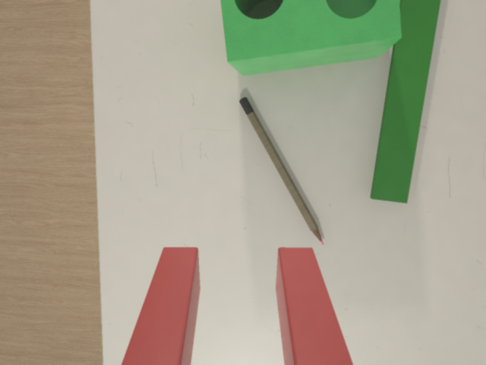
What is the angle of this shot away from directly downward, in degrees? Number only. 11
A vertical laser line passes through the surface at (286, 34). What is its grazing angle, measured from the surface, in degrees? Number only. 90
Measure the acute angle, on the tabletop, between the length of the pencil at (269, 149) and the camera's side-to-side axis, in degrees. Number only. 60
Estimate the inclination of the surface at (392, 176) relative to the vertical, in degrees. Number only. 90
